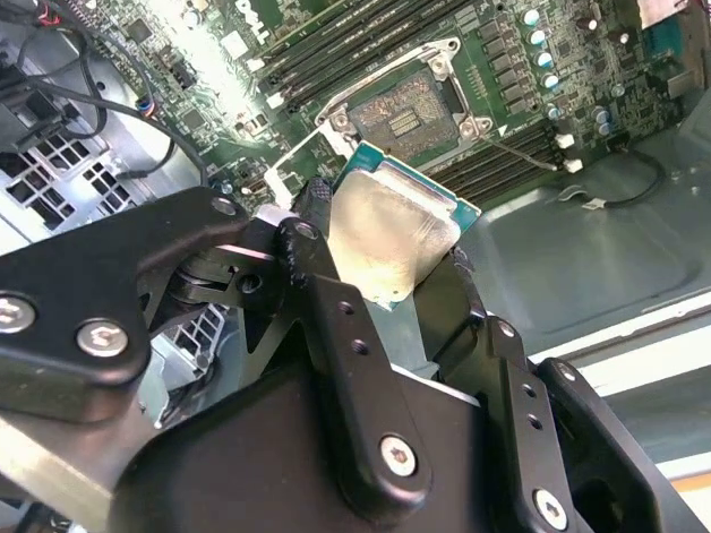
[INFO] the spot at pixel (348, 387) depth: 6.9cm.
[INFO] the spot at pixel (690, 214) range from camera: 24.2cm.
[INFO] viewer distance to the spot at pixel (327, 209): 13.1cm.
[INFO] farther from viewpoint the spot at pixel (137, 239) vs the spot at pixel (14, 122): The spot at pixel (14, 122).
